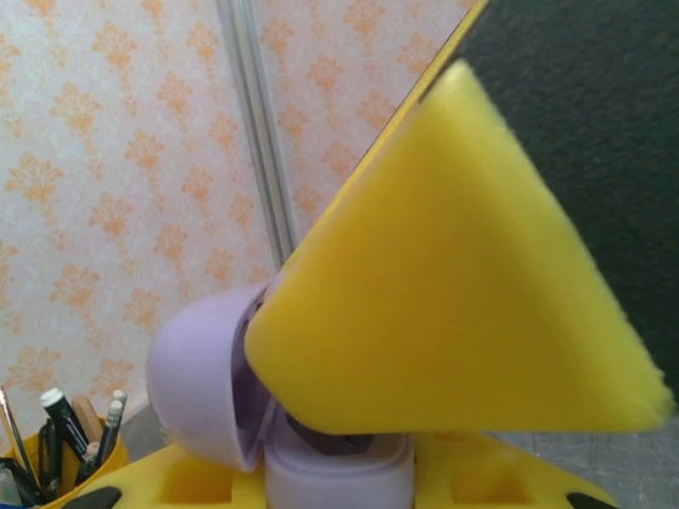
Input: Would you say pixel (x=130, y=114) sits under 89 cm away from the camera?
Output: yep
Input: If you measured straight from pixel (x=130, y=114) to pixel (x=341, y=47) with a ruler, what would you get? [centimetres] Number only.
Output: 29.1
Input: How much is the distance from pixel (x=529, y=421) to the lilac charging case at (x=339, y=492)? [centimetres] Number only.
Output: 2.4
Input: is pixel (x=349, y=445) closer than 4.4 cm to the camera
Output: nope
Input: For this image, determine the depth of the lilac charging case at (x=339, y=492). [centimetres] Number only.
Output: 5.5
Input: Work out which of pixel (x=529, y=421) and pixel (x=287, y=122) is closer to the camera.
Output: pixel (x=529, y=421)
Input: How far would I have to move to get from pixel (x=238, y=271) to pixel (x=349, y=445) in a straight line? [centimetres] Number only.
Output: 71.9
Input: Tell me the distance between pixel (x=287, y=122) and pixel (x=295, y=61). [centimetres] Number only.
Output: 9.0
